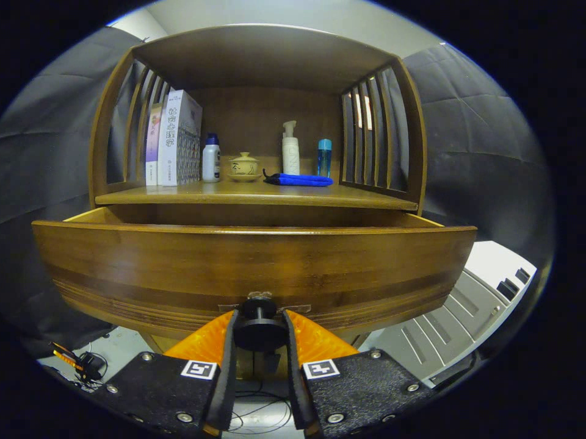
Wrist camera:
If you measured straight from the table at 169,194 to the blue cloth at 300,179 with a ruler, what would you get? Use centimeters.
roughly 27.6 centimeters
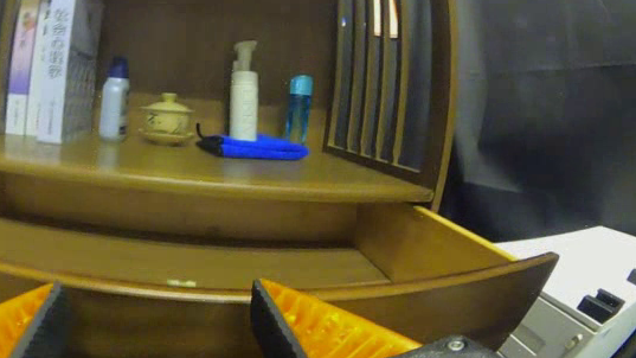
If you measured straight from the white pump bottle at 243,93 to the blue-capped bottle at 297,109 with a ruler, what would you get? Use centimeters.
roughly 9.3 centimeters
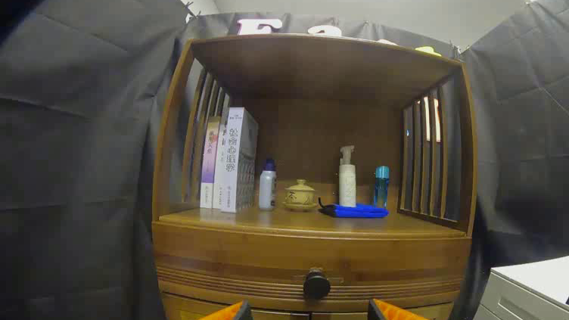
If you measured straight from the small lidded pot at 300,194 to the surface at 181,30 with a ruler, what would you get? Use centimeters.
roughly 132.6 centimeters
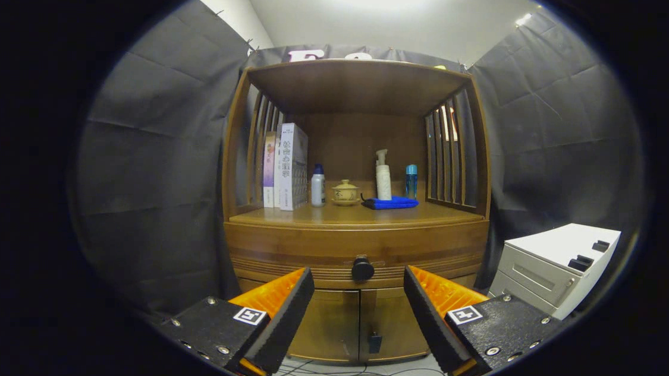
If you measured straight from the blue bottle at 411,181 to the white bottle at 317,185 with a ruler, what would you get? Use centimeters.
roughly 28.6 centimeters
